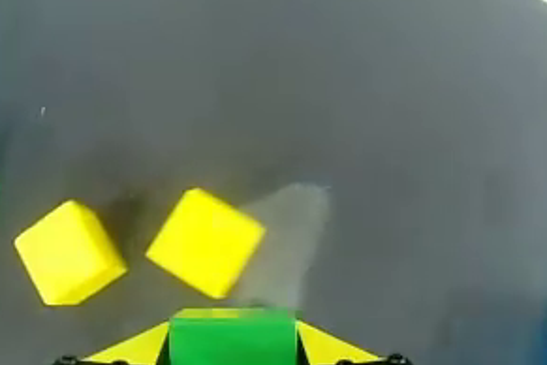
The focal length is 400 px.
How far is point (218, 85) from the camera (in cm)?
18.5
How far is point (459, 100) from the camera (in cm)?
18.6
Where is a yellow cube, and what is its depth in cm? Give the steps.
Position in the image: (207, 239)
Edge pixels: (168, 219), (245, 267)
Span in the image = √((245 − 168)² + (267 − 219)²) = 91 px
True span ≈ 3.2 cm
Distance from the camera = focal length × true span / span in the image = 400 × 3.2 / 91 = 14.1 cm
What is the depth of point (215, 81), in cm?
18.6
